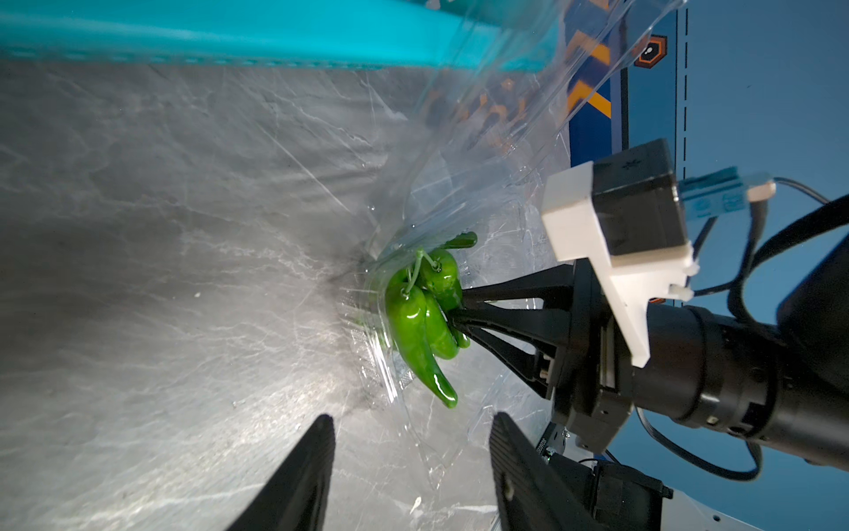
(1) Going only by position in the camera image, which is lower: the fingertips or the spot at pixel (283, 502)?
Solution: The spot at pixel (283, 502).
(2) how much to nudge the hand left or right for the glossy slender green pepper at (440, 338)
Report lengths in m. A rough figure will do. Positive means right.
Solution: 0.02
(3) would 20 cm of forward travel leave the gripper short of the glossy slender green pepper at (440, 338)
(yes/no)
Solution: No.
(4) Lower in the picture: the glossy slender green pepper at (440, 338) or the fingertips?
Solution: The fingertips.
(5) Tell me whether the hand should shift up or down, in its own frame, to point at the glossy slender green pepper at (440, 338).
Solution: down
